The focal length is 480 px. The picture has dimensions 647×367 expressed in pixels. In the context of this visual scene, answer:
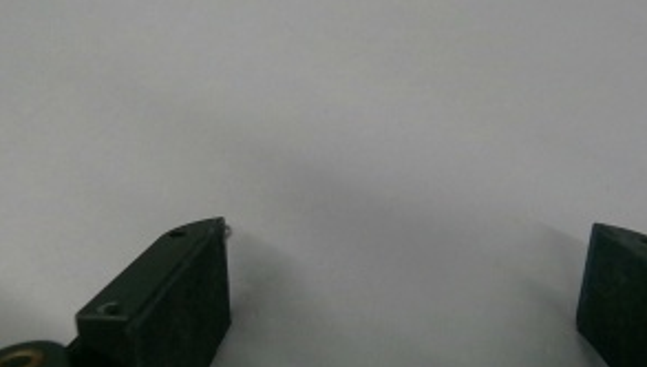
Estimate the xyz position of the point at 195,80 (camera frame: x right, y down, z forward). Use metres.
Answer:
(-0.036, -0.029, 0.142)

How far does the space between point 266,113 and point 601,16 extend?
0.116m

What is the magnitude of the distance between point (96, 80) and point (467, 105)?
0.105 meters

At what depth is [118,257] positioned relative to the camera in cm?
11.1

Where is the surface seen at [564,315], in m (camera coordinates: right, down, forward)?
(0.053, 0.029, 0.100)

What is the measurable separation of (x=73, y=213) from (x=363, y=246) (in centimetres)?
6.9

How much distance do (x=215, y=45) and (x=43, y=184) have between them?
0.203ft

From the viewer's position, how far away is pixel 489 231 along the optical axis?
4.43 inches

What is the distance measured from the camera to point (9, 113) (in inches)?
5.36

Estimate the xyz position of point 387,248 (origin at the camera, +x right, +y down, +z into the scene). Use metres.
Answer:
(0.015, 0.015, 0.111)

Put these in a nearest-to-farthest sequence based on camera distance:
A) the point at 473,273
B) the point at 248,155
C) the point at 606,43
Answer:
the point at 473,273, the point at 248,155, the point at 606,43

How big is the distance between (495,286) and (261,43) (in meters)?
0.098

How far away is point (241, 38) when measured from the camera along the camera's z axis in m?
0.151

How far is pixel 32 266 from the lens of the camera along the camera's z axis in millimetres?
111

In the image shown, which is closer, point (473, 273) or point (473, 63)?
point (473, 273)

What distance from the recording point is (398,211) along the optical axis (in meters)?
0.116

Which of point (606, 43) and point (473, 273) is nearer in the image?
point (473, 273)

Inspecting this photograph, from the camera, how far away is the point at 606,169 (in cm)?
12.1

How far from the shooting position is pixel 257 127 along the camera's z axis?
13.2cm

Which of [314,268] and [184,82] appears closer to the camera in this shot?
[314,268]

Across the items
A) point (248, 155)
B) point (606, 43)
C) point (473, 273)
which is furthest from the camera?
point (606, 43)

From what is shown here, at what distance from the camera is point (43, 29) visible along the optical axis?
155 millimetres

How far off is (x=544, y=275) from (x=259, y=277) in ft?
0.213
